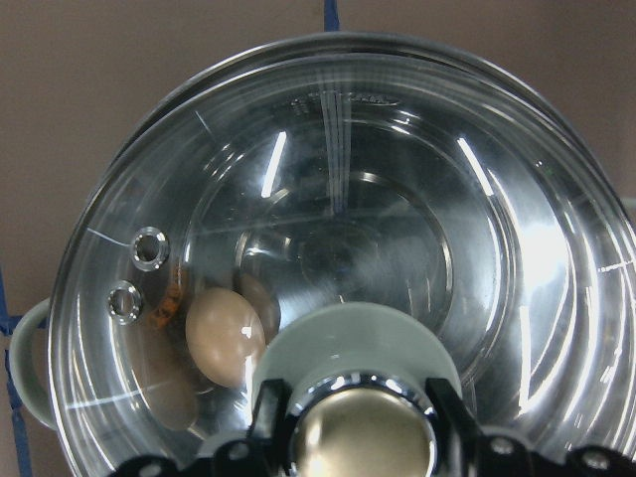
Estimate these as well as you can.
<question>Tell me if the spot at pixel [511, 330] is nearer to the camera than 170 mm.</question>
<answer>No.</answer>
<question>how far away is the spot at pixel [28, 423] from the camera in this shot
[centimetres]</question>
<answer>It's roughly 34.8 cm from the lens.</answer>
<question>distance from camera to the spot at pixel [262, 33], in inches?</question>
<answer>About 11.8 in.</answer>
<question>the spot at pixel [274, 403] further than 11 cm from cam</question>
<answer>Yes.</answer>
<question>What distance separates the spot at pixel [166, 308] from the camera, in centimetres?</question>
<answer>Roughly 23.1 cm.</answer>
